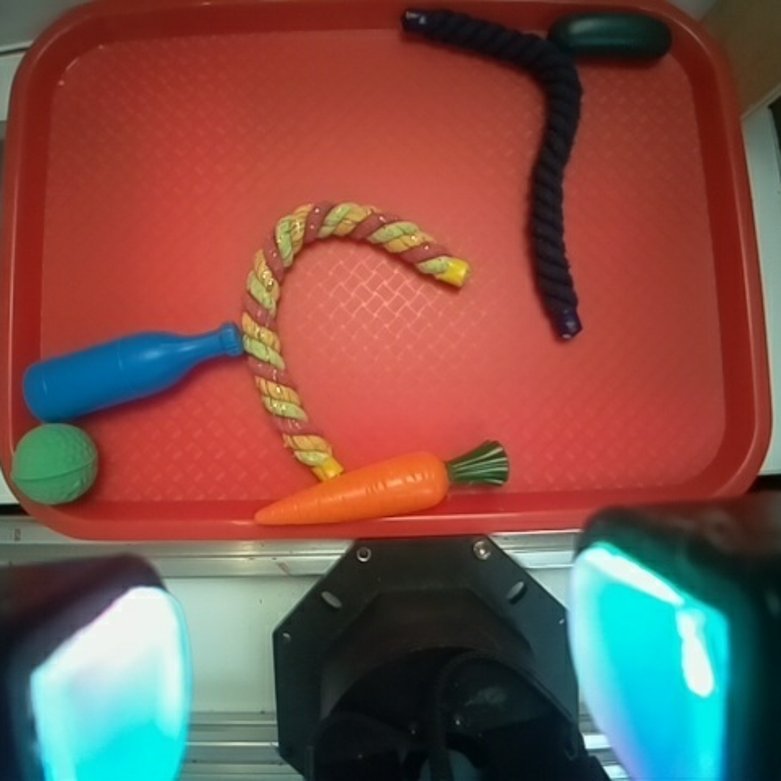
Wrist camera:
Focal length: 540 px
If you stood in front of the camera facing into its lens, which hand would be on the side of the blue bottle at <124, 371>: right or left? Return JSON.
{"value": "right"}

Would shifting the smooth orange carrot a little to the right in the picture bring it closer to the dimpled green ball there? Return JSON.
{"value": "no"}

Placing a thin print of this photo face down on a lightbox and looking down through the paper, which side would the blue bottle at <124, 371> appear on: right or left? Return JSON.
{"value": "right"}

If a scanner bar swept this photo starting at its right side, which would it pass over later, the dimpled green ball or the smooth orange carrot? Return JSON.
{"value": "the dimpled green ball"}

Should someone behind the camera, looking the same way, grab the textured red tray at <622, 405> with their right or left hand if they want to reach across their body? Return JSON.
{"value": "left"}

